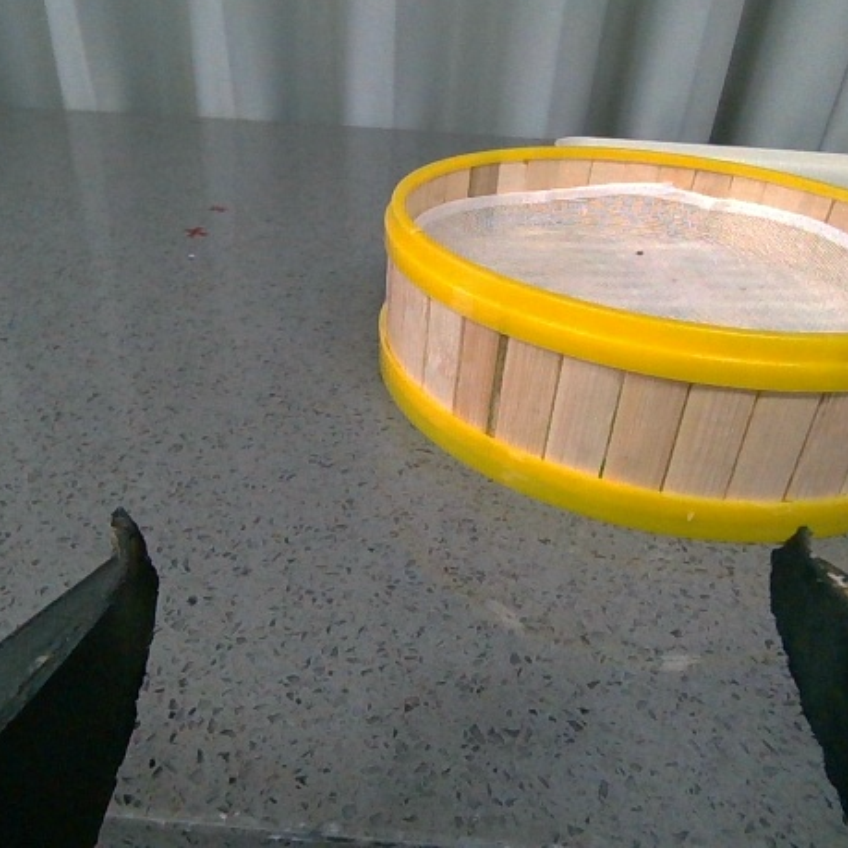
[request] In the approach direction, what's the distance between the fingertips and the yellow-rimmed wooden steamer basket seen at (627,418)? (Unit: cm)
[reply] 10.4 centimetres
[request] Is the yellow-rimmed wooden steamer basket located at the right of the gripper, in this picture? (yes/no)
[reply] Yes
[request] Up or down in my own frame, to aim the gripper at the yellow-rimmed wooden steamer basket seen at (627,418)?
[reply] Down
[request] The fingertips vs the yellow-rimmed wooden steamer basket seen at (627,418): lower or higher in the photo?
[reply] Lower
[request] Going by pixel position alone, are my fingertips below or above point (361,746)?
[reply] Above
